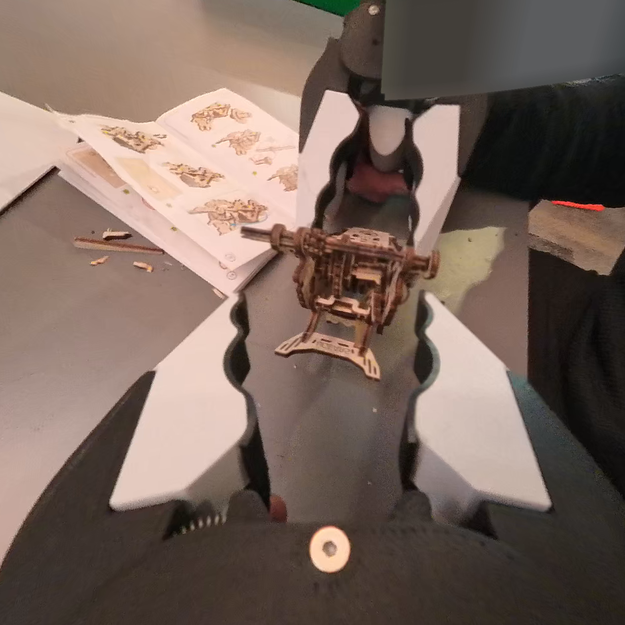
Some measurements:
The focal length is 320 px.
- point (602, 105) depth estimate (cm): 28
- point (133, 284) camera range (cm): 22
- point (568, 341) depth value (cm): 26
- distance camera to point (46, 308) (cm): 21
- closer to viewer point (346, 246) vs point (444, 507): point (444, 507)
- point (568, 341) / point (444, 507) distance (cm): 27
- point (544, 398) z distance from camera (cm): 23
